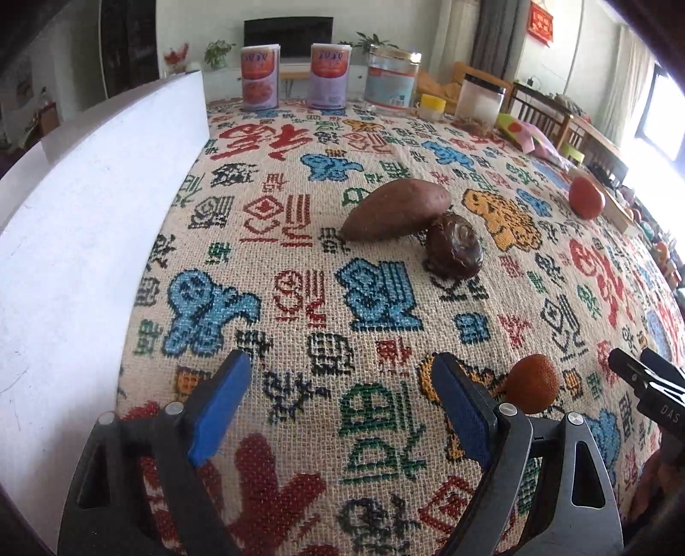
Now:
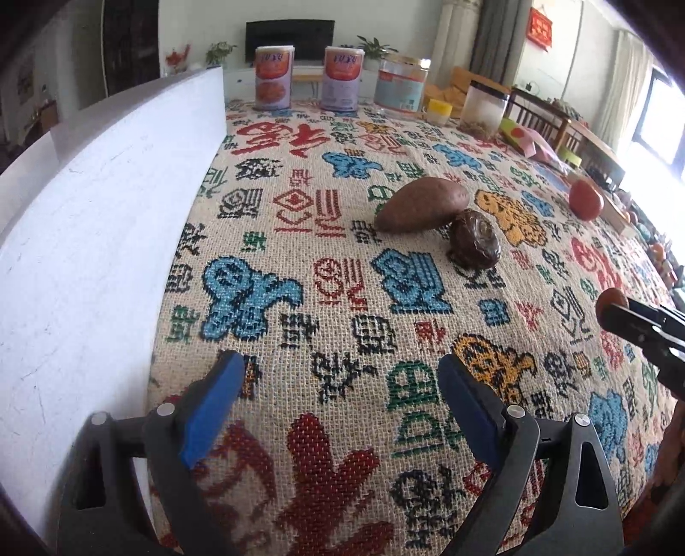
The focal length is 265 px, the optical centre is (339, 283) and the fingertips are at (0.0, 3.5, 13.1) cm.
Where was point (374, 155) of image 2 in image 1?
[356, 154]
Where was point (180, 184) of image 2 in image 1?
[151, 196]
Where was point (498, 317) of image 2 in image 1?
[476, 334]
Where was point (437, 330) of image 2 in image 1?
[402, 349]
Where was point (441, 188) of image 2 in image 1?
[415, 190]
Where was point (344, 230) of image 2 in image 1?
[311, 239]
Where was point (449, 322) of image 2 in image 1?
[417, 341]
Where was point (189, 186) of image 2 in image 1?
[162, 195]
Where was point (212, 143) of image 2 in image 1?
[192, 149]
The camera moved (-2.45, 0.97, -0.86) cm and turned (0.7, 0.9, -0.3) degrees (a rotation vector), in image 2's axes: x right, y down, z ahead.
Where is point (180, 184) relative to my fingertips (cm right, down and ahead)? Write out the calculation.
In image 1: (151, 196)
Lens distortion: too large to triangulate
Estimated depth ≈ 15.9 cm
Right of the camera ≈ -11.7 cm
Down from the camera ≈ -7.2 cm
Offset = (right, down, depth) - fingertips = (-11.7, -7.2, 15.9) - (0.0, 3.5, 13.1) = (-11.7, -10.7, 2.8) cm
Would closing now pinch that exact spot? no
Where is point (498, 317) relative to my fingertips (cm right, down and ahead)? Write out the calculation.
In image 1: (476, 334)
Lens distortion: too large to triangulate
Estimated depth ≈ 14.8 cm
Right of the camera ≈ 10.2 cm
Down from the camera ≈ 2.2 cm
Offset = (right, down, depth) - fingertips = (10.2, 2.2, 14.8) - (0.0, 3.5, 13.1) = (10.2, -1.3, 1.7) cm
Would closing now pinch that exact spot? no
